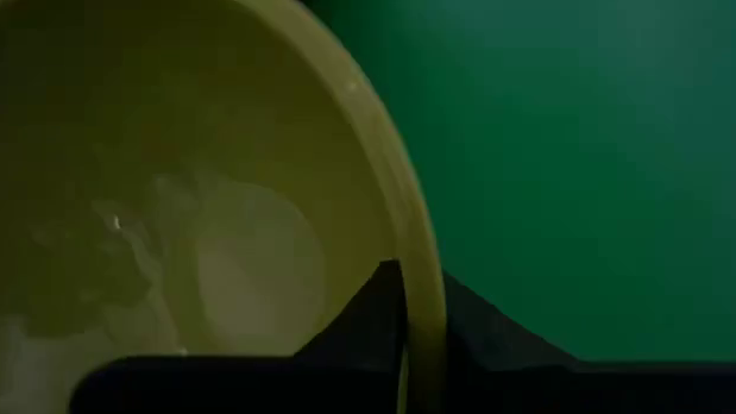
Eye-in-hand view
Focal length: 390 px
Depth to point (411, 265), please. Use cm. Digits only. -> 7.9
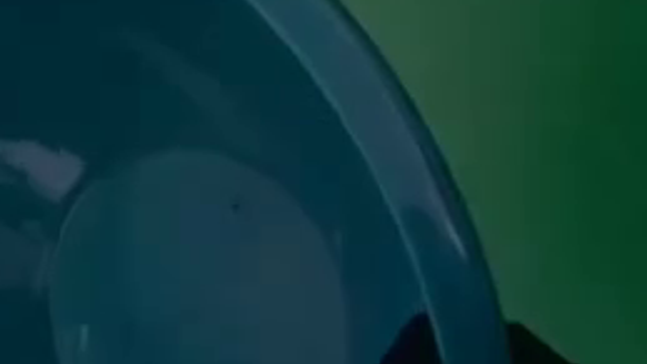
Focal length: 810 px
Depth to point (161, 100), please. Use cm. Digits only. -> 14.2
